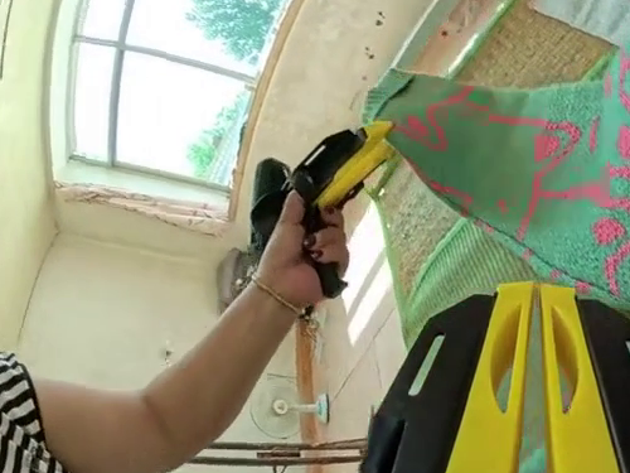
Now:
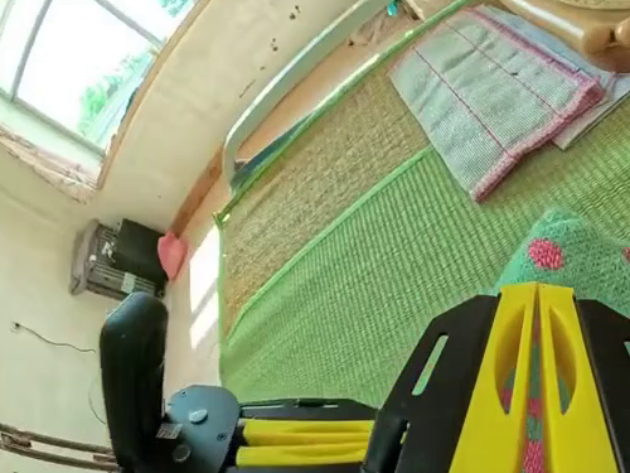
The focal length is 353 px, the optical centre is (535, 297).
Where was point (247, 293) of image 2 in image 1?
[425, 251]
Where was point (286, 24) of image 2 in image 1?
[374, 31]
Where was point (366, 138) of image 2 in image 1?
[529, 66]
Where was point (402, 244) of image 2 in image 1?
hidden
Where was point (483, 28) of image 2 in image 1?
out of view
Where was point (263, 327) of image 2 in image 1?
[452, 276]
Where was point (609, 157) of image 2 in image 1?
out of view
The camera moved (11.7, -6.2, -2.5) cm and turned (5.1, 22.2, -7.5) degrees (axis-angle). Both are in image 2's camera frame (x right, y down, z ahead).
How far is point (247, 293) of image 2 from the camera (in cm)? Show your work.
Match in image 1: (425, 251)
Lens distortion: too large to triangulate
Depth by eye ≈ 49.5 cm
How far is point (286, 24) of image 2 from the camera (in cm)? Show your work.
Match in image 1: (374, 31)
Lens distortion: too large to triangulate
Depth by eye ≈ 183.5 cm
